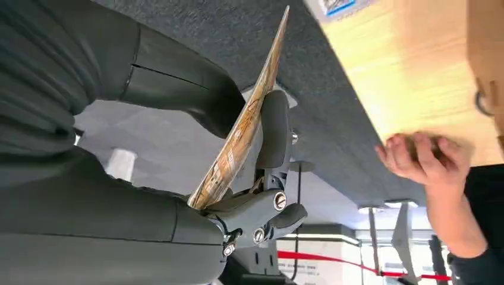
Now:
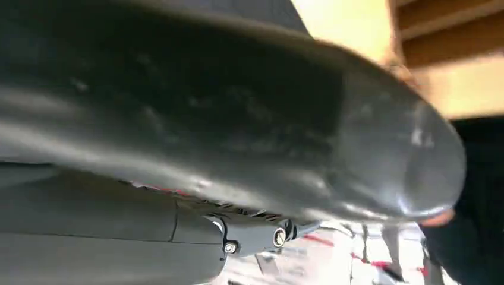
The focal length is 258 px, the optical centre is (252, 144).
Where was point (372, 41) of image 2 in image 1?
[430, 109]
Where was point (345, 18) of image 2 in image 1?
[405, 92]
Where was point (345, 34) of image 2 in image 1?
[402, 104]
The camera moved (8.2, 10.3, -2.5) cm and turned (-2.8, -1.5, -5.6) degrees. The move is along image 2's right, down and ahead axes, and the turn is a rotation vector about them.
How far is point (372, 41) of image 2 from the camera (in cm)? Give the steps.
Same point in image 1: (430, 109)
Lens distortion: small
Corrected for the turn = (430, 109) rotated by (2.8, 1.5, 5.6) degrees = (445, 114)
Shift in x = 445 - 372 = 73 px
Pixels from centre = 445 - 252 = 193 px
Depth = (focal length * move right - pixels from centre * move ahead) / shift = (258 * 8.2 - 193 * (-2.5)) / 73 = (2115.6 - (-482.5)) / 73 = 2598.1 / 73 = 35.6 cm
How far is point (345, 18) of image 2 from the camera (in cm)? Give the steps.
Same point in image 1: (405, 92)
Lens distortion: small
Corrected for the turn = (405, 92) rotated by (2.8, 1.5, 5.6) degrees = (421, 94)
Shift in x = 421 - 345 = 76 px
Pixels from centre = 421 - 252 = 169 px
Depth = (focal length * move right - pixels from centre * move ahead) / shift = (258 * 8.2 - 169 * (-2.5)) / 76 = (2115.6 - (-422.5)) / 76 = 2538.1 / 76 = 33.4 cm
